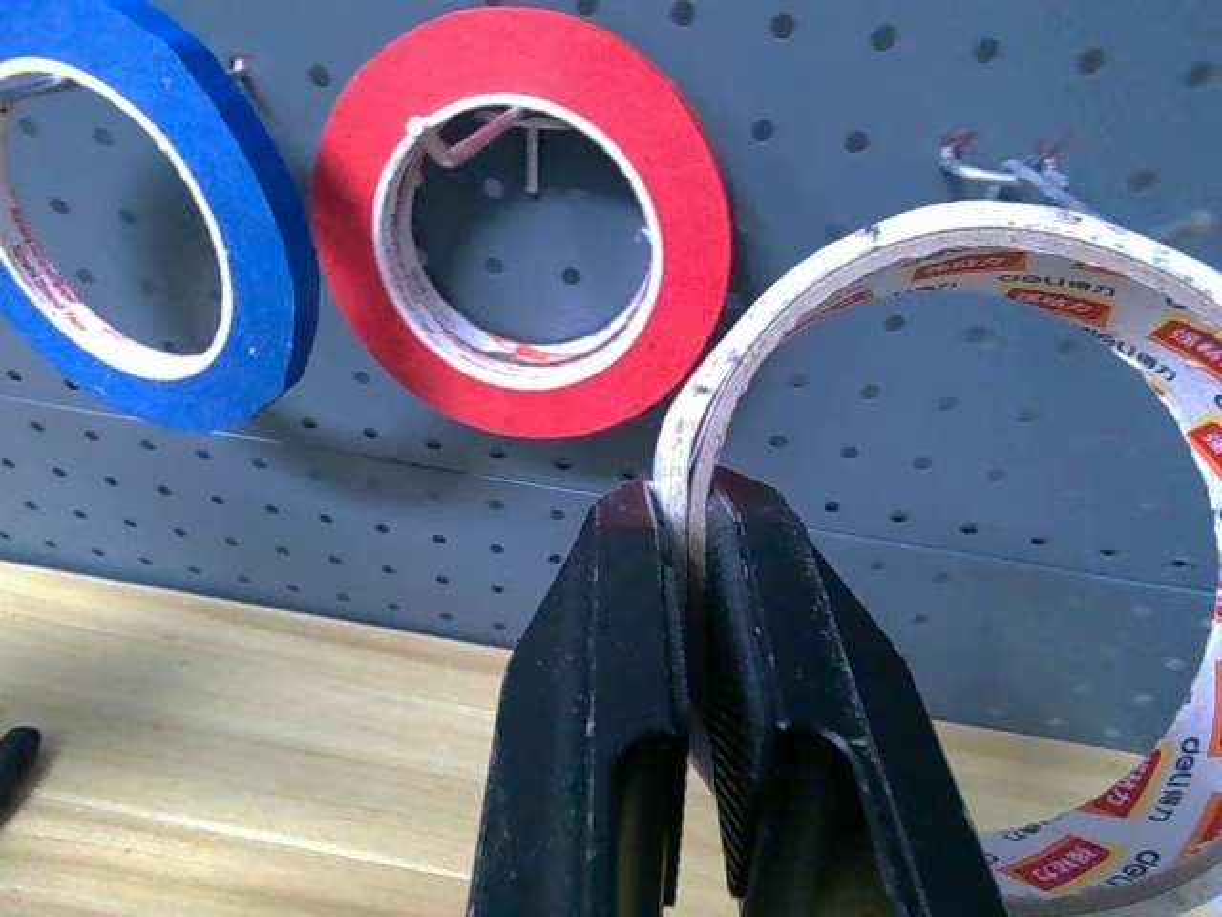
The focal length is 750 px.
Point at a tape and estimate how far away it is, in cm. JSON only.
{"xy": [554, 65], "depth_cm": 18.3}
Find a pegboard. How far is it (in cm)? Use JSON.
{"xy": [995, 482], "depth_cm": 27.4}
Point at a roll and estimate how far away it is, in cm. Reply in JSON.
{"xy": [1135, 851], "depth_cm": 9.7}
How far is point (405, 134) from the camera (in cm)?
19.9
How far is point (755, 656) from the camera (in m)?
0.064
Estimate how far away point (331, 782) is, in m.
0.302
